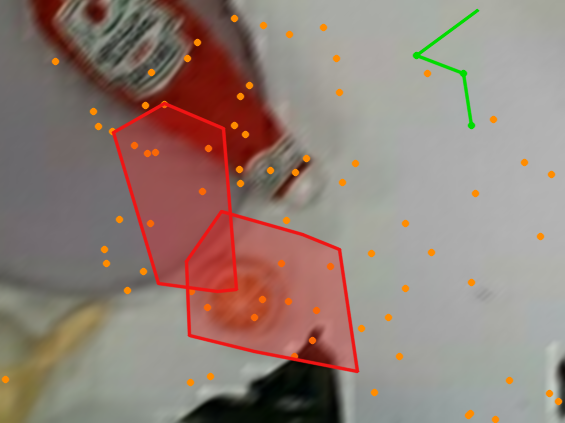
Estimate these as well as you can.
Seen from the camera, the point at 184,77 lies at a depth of 49 cm.
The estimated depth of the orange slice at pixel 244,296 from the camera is 55 cm.
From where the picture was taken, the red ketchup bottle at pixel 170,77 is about 49 cm away.
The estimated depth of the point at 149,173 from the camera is 55 cm.
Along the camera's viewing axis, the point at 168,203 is 55 cm out.
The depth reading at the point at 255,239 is 55 cm.
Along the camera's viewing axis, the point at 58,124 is 54 cm out.
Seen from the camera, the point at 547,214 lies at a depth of 56 cm.
